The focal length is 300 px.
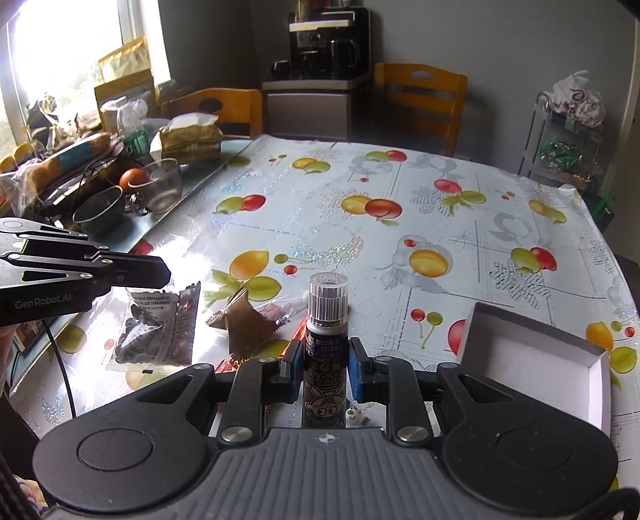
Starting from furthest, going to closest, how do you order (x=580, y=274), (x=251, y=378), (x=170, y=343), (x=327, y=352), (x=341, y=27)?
1. (x=341, y=27)
2. (x=580, y=274)
3. (x=170, y=343)
4. (x=327, y=352)
5. (x=251, y=378)

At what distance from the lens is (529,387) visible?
0.25m

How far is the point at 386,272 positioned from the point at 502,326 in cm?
16.2

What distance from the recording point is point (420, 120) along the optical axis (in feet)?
3.95

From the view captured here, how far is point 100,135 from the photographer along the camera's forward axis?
1.812 feet

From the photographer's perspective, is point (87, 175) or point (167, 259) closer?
point (167, 259)

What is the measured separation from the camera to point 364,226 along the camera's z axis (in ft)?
1.47

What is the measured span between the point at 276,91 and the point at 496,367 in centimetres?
128.6

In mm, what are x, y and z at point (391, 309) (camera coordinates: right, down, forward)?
(74, 39, 338)

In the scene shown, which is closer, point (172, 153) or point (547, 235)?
point (547, 235)

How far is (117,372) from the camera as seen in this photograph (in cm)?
28.1

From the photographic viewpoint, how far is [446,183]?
0.53m

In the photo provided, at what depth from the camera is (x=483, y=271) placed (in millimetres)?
371

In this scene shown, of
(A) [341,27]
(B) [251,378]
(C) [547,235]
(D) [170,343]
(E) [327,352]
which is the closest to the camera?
(B) [251,378]

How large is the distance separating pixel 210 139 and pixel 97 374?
0.56 meters

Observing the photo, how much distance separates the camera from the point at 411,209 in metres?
0.47

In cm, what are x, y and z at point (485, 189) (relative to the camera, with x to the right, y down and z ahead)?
(31.8, -17.3, 52.1)

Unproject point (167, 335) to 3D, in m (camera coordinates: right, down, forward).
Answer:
(-0.110, 0.041, 0.182)

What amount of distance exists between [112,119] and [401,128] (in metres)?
1.20

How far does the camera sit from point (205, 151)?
2.040ft

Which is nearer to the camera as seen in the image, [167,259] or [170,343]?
[170,343]

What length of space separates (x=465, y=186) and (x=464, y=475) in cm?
58.4

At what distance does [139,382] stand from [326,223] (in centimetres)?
34.5
